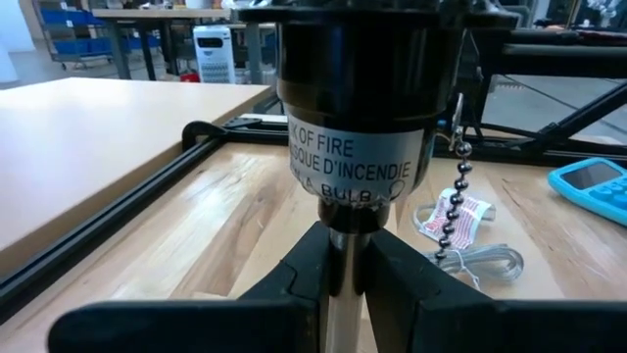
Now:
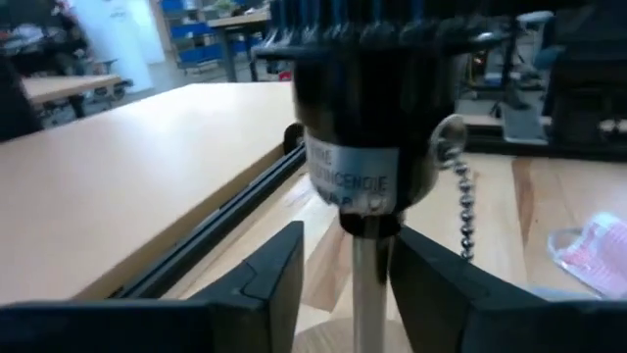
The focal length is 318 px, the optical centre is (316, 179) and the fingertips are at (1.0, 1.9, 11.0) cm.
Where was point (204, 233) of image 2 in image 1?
[89, 229]
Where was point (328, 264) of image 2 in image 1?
[225, 253]
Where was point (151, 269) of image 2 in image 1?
[20, 268]
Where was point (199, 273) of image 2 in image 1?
[82, 271]
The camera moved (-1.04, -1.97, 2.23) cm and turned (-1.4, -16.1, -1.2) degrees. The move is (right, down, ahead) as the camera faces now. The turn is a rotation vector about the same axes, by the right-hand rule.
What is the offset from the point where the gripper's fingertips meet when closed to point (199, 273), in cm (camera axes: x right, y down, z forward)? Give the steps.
Match in image 1: (82, 271)
Lens distortion: small
With the camera's turn undone = (82, 271) rotated by (1.4, 16.1, 1.2) degrees = (198, 247)
Parallax in y = 247 - 273 = -26 px
Pixels from centre = 247 - 179 = 68 px
Depth = (focal length · move down - pixels from centre · move ahead) / parallax = (318 · (-1.97) - 68 · 2.23) / (-26) = (-626.46 - 151.64) / (-26) = -778.1 / (-26) = 29.9 cm
Right of the camera = (x - centre x) · depth / focal length = (199 - 316) · 29.9 / 318 = -11.0 cm
Down from the camera = (y - centre y) · depth / focal length = (273 - 179) · 29.9 / 318 = 8.8 cm
From the fingertips = (right, down, depth) - fingertips = (-11.0, 8.8, 29.9) - (1.0, 1.9, 11.0) = (-12.0, 6.9, 18.9) cm
Is that point where the fingertips would close? no
